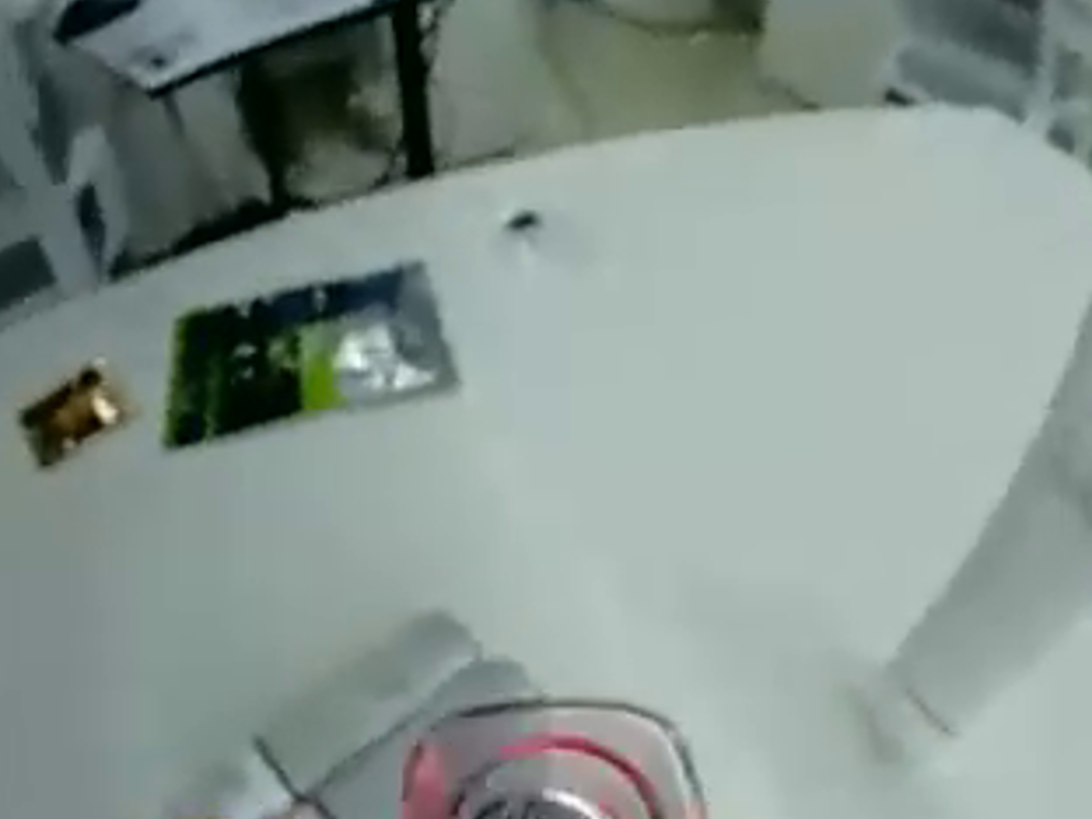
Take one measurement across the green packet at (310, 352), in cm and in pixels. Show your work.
Physical span ≈ 15.1 cm
Endpoints: (171, 382), (438, 325)
Span in pixels = √((438 − 171)² + (382 − 325)²) = 273 px
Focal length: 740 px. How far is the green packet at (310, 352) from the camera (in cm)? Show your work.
Depth = focal length × physical span ÷ span in pixels = 740 × 15.1 ÷ 273 = 40.9 cm
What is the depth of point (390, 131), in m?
1.85
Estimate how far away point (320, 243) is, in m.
0.47
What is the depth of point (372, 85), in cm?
178.2
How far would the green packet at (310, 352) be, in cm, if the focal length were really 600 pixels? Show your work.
Depth = focal length × physical span ÷ span in pixels = 600 × 15.1 ÷ 273 = 33.2 cm
